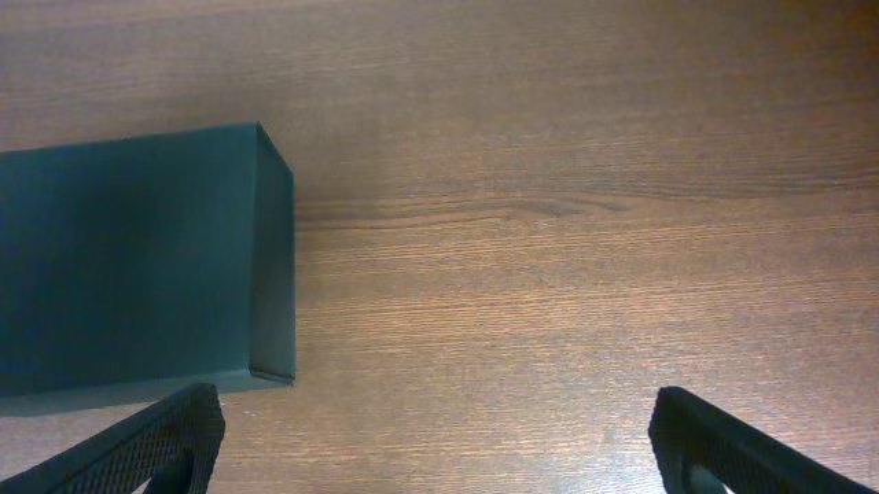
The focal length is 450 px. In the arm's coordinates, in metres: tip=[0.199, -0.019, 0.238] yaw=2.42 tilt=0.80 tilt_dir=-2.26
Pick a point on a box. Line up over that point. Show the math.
Box: pixel (147, 218)
Going straight down, the gripper lands at: (447, 415)
Offset right in the picture ≈ -0.203 m
Offset up in the picture ≈ 0.123 m
Picture right, in the arm's axes = (cos(yaw), sin(yaw)) = (cos(2.42), sin(2.42)) = (-0.751, 0.661)
Picture up, in the arm's axes = (-sin(yaw), cos(yaw)) = (-0.661, -0.751)
Move = offset right × picture right + offset up × picture up = -0.203 × (-0.751, 0.661) + 0.123 × (-0.661, -0.751) = (0.071, -0.227) m
New position = tip + move = (0.199, -0.019) + (0.071, -0.227) = (0.270, -0.246) m
Length of the move = √(0.071² + (-0.227)²) = 0.238 m
Already lined up (within 0.02 m)? 0.238 ≥ 0.02, so no
